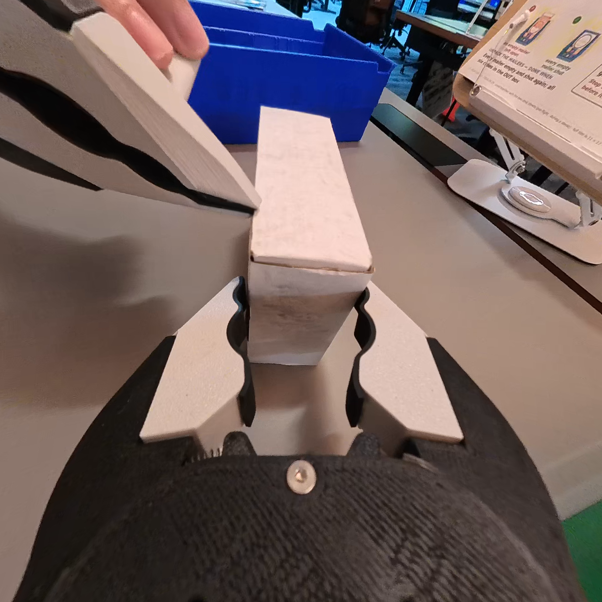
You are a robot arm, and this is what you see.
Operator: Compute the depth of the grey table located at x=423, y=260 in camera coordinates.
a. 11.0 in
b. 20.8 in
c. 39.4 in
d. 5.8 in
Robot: a
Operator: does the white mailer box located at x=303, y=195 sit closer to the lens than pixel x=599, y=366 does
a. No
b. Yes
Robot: b
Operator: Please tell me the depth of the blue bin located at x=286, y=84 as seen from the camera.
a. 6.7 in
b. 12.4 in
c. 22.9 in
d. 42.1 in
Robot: b
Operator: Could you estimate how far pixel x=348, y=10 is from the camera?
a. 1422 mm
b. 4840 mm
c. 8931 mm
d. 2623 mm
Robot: d
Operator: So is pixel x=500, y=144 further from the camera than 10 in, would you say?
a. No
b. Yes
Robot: b
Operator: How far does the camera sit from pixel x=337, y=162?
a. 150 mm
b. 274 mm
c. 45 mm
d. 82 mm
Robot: a
